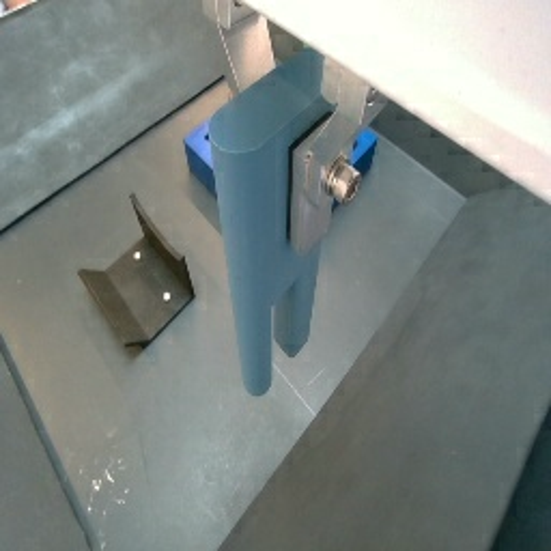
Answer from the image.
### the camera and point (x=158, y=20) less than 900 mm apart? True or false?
True

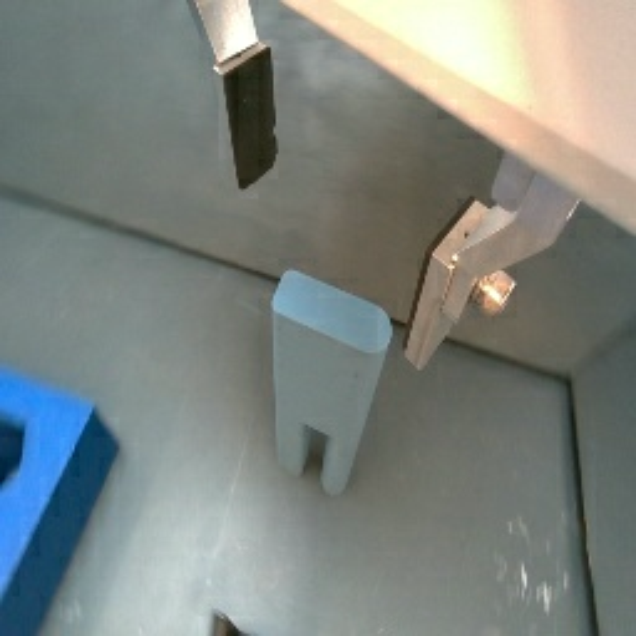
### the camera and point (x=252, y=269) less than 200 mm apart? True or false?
False

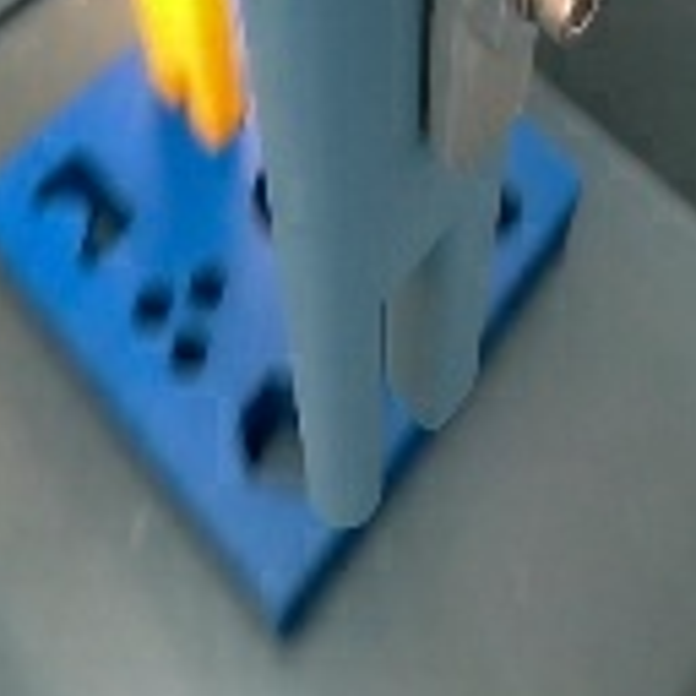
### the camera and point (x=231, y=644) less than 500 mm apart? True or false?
True

